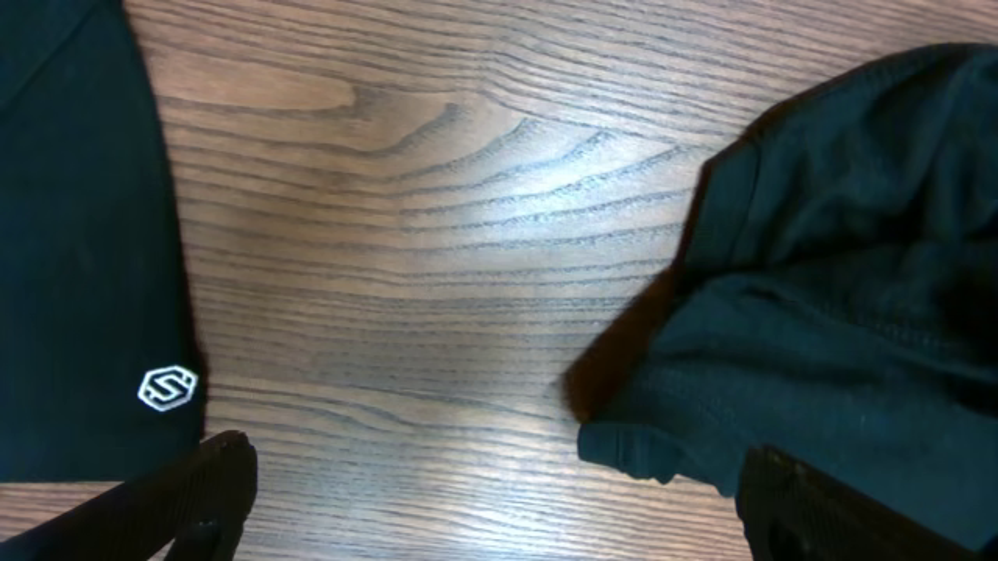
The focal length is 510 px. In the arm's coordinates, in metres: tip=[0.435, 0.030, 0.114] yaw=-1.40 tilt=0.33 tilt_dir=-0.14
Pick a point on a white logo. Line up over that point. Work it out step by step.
White logo: at (167, 388)
Spot straight below the gripper: (470, 320)
Gap right in the picture ≈ -0.118 m
Gap up in the picture ≈ -0.023 m
Picture right, in the arm's axes = (cos(yaw), sin(yaw)) = (cos(-1.40), sin(-1.40)) = (0.170, -0.985)
Picture up, in the arm's axes = (-sin(yaw), cos(yaw)) = (0.985, 0.170)
Move = gap right * picture right + gap up * picture up = -0.118 * (0.170, -0.985) + (-0.023) * (0.985, 0.170) = (-0.043, 0.112) m
Target = tip + move = (0.435, 0.030) + (-0.043, 0.112) = (0.392, 0.142) m
Distance to move = sqrt((-0.043)^2 + 0.112^2) = 0.120 m
Already lined up (within 0.02 m)? 0.120 >= 0.02, so no
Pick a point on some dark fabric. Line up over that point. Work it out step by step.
Dark fabric: at (819, 357)
Spot straight below the gripper: (470, 320)
Gap right in the picture ≈ 0.148 m
Gap up in the picture ≈ -0.014 m
Picture right, in the arm's axes = (cos(yaw), sin(yaw)) = (cos(-1.40), sin(-1.40)) = (0.170, -0.985)
Picture up, in the arm's axes = (-sin(yaw), cos(yaw)) = (0.985, 0.170)
Move = gap right * picture right + gap up * picture up = 0.148 * (0.170, -0.985) + (-0.014) * (0.985, 0.170) = (0.011, -0.148) m
Target = tip + move = (0.435, 0.030) + (0.011, -0.148) = (0.446, -0.118) m
Distance to move = sqrt(0.011^2 + (-0.148)^2) = 0.148 m
Already lined up (within 0.02 m)? 0.148 >= 0.02, so no
